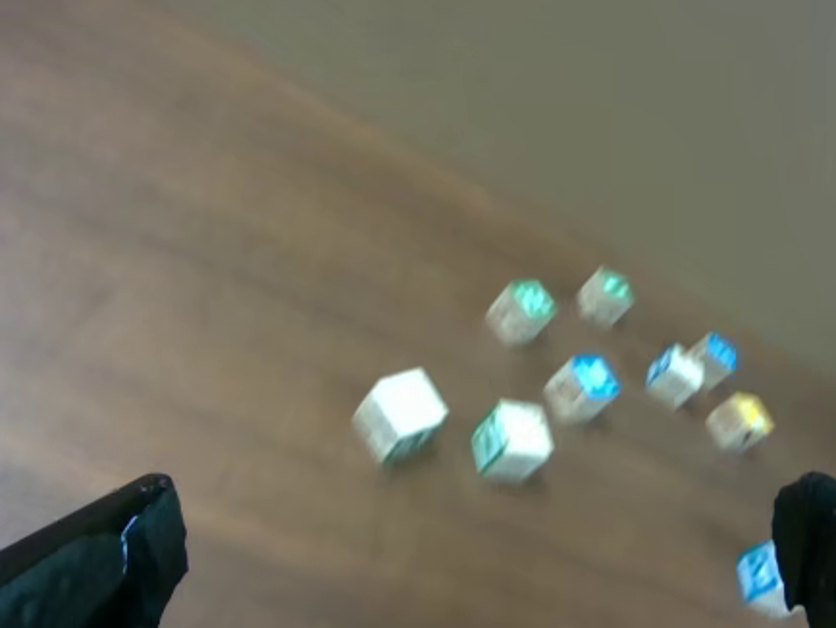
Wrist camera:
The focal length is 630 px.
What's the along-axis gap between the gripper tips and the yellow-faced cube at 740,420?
322 millimetres
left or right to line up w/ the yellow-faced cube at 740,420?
right
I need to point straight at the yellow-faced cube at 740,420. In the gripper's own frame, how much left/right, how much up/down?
right: 194 millimetres, down: 237 millimetres
